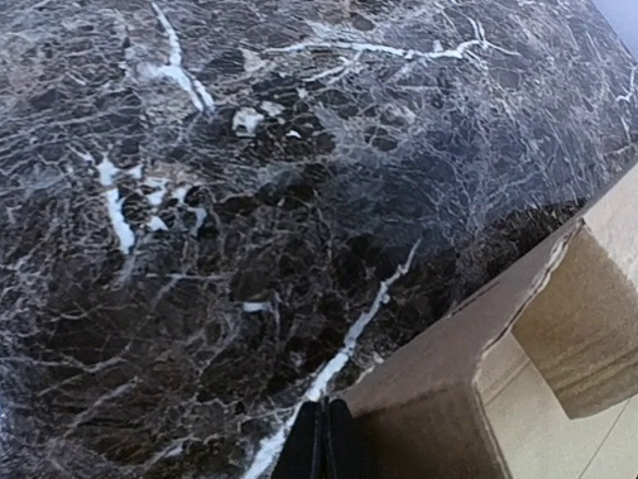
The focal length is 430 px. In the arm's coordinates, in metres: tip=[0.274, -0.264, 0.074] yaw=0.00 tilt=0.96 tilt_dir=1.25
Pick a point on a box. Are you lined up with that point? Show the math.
Box: pixel (607, 279)
Going straight down, the gripper lands at: (253, 408)
Error right in the image ≈ 0.062 m
Error up in the image ≈ 0.026 m
Image right, in the arm's axes = (cos(yaw), sin(yaw)) = (cos(0.00), sin(0.00)) = (1.000, 0.000)
Image up, in the arm's axes = (-sin(yaw), cos(yaw)) = (0.000, 1.000)
Move = error right × image right + error up × image up = 0.062 × (1.000, 0.000) + 0.026 × (0.000, 1.000) = (0.062, 0.026) m
Goal = tip + move = (0.274, -0.264) + (0.062, 0.026) = (0.336, -0.238) m
Distance to move = √(0.062² + 0.026²) = 0.067 m
Lined up (within 0.02 m)? 0.067 ≥ 0.02, so no
